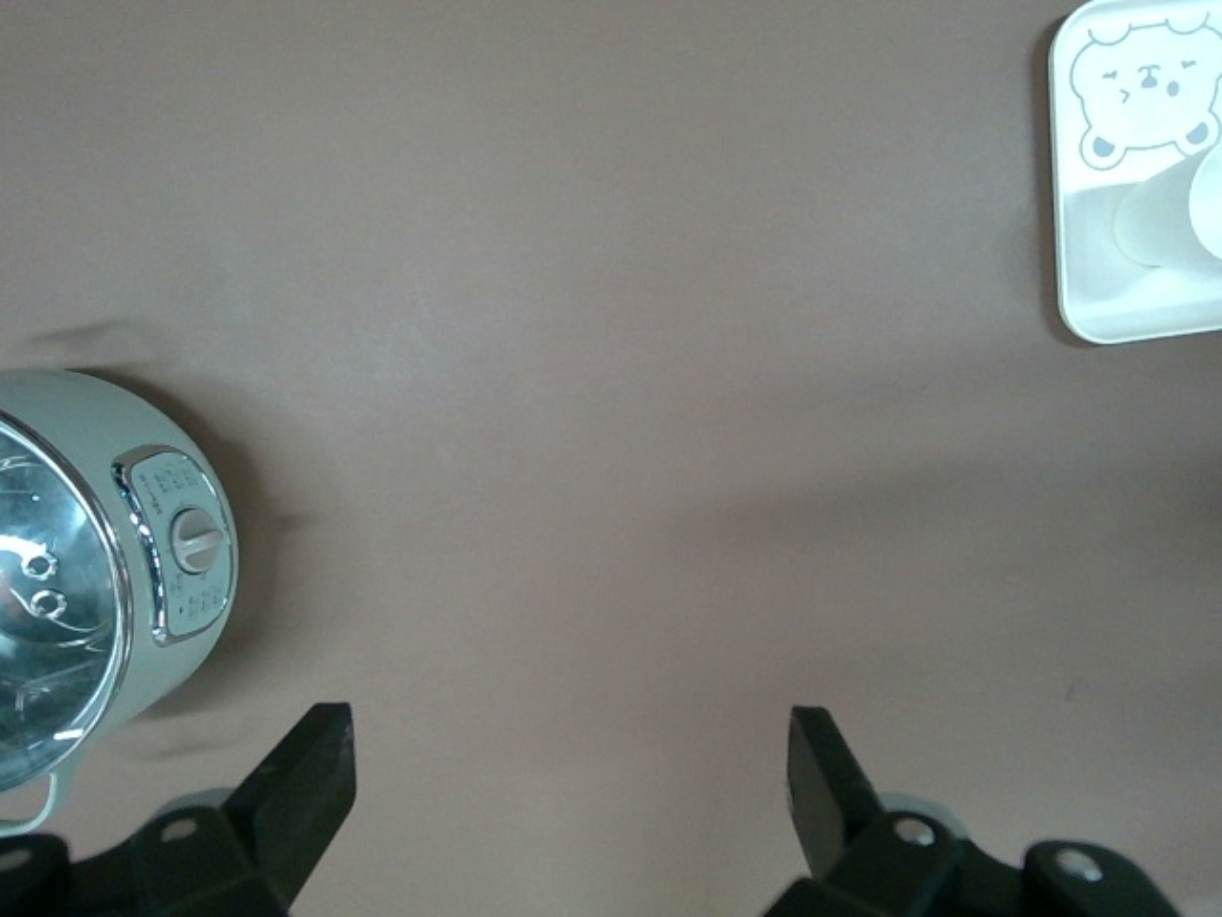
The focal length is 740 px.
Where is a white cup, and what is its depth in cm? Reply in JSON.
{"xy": [1169, 218], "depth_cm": 44.1}
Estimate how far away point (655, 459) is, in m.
0.530
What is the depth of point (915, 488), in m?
0.532
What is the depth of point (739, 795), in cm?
56.8
